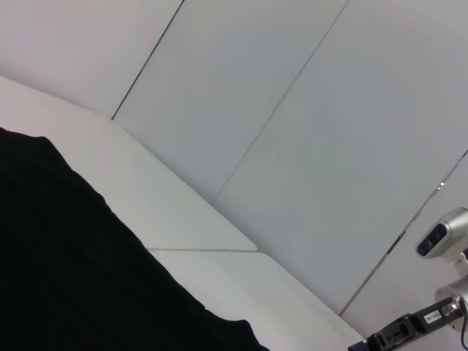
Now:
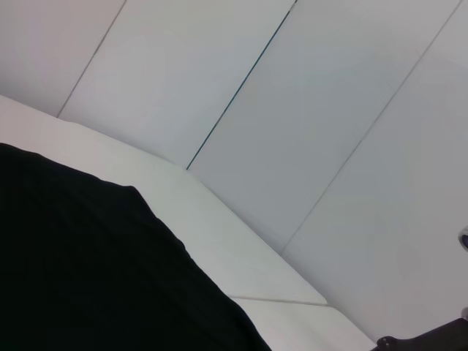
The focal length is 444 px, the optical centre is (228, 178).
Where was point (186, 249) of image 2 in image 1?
[106, 203]
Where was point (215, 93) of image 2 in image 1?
[138, 36]
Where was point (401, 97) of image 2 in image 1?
[328, 41]
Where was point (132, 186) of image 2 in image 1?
[44, 137]
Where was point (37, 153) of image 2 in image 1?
out of view
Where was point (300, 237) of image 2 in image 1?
[231, 186]
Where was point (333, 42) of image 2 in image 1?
out of view
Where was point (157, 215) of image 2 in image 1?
[73, 168]
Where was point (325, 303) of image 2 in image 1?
[255, 249]
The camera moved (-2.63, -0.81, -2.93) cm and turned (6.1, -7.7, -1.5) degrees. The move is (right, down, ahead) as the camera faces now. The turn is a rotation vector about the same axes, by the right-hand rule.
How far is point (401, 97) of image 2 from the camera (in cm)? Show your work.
Match in image 1: (328, 41)
Lens distortion: small
Corrected for the turn = (328, 41) rotated by (-6.1, 7.7, 1.5) degrees = (392, 90)
Parallax in x = 392 - 401 = -9 px, too small to triangulate
Depth ≈ 97.5 cm
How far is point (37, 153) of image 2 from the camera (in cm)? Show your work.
Match in image 1: out of view, so can't triangulate
Depth ≈ 68.3 cm
